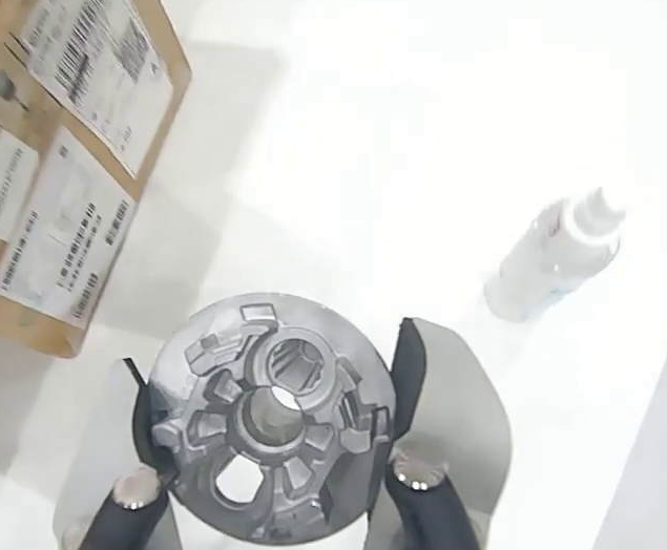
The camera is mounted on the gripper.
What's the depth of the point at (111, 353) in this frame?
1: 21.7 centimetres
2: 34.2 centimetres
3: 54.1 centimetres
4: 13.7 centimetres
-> 2: 34.2 centimetres
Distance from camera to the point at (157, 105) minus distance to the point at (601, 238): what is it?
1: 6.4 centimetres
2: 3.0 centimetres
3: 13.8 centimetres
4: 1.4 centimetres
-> 3: 13.8 centimetres
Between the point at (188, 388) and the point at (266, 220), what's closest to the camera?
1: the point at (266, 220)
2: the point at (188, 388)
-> 2: the point at (188, 388)
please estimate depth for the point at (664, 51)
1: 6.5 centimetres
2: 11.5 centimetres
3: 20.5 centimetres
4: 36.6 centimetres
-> 4: 36.6 centimetres
